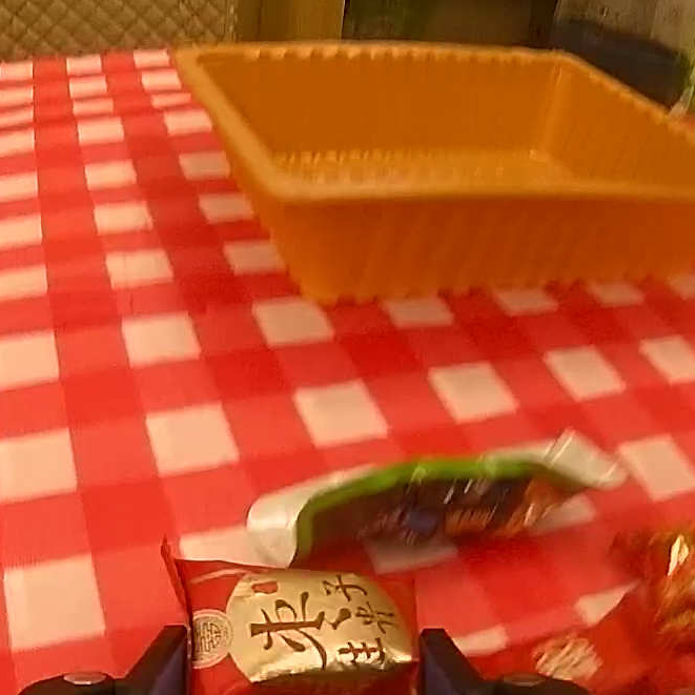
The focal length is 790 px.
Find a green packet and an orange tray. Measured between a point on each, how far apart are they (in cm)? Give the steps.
Green packet: pixel (493, 493), depth ≈ 23.3 cm
Orange tray: pixel (487, 184), depth ≈ 28.4 cm
Offset in the image plane ≈ 11.6 cm
Depth offset = 28.4 - 23.3 = 5.1 cm
Distance = √(offset in the image plane² + depth offset²) = √(11.6² + 5.1²) = 12.7 cm
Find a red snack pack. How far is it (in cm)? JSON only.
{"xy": [294, 650], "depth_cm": 13.7}
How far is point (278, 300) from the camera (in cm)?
33.2
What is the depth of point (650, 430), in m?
0.296
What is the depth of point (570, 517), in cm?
25.8
